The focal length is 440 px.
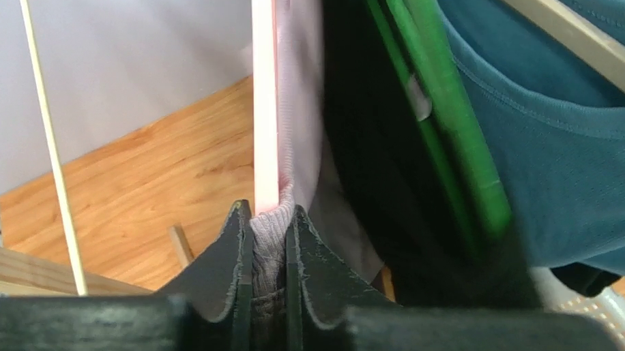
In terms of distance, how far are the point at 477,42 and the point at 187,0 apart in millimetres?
415

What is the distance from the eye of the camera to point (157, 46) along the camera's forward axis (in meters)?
0.596

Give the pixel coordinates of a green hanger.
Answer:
(437, 62)

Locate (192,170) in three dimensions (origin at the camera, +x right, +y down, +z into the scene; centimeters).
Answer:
(-18.9, -0.8, 68.2)

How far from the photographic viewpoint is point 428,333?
0.109 ft

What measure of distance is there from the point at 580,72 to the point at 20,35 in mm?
558

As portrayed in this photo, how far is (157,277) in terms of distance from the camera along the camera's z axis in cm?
62.4

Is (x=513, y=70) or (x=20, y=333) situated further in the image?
(x=513, y=70)

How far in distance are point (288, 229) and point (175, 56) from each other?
1.894ft

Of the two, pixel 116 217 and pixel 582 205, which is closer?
pixel 582 205

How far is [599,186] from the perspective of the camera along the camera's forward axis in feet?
0.845

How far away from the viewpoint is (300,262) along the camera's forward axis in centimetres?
9.3

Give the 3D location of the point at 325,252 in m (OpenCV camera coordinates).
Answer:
(0.003, 0.017, 0.100)

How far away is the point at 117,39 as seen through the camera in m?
0.554

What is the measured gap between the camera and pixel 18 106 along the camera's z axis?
1.886 ft

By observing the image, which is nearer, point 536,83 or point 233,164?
point 536,83

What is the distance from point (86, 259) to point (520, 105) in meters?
0.626

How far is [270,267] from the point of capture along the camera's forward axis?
0.095m
